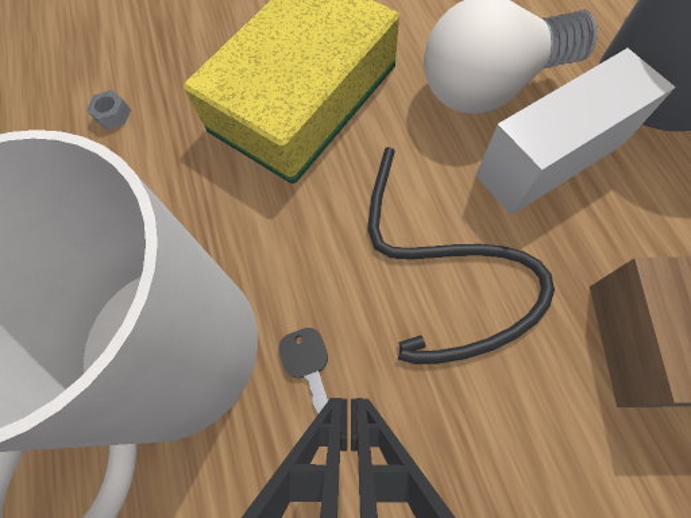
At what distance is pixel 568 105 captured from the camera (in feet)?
0.664

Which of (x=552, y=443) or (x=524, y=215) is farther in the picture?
(x=524, y=215)

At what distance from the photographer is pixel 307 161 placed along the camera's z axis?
240 mm

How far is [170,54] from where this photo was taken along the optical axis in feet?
0.934

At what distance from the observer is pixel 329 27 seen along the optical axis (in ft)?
0.771

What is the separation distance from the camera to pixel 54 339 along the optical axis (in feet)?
0.624

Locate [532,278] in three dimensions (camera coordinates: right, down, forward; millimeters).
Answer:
(94, 10, 218)

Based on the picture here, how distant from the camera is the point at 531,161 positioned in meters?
0.194

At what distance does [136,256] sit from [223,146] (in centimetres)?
8.7

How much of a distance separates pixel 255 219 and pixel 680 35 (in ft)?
0.740

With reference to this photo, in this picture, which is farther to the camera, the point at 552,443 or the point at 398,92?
the point at 398,92

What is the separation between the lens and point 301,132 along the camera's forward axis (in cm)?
21.8

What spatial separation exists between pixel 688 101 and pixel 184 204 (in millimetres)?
274

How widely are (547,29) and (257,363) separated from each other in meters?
0.223

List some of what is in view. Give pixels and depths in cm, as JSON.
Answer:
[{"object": "mug", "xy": [87, 298], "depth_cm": 20.5}, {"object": "nut", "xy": [105, 104], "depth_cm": 26.6}, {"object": "block", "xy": [647, 331], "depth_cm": 17.2}, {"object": "bulb", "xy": [500, 51], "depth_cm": 20.8}, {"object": "sponge", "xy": [294, 78], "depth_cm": 22.3}, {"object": "key", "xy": [307, 360], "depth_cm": 20.4}]

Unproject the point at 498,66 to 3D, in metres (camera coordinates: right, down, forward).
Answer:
(0.074, -0.093, 0.211)

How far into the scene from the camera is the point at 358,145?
252mm

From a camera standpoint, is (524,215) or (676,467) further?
(524,215)
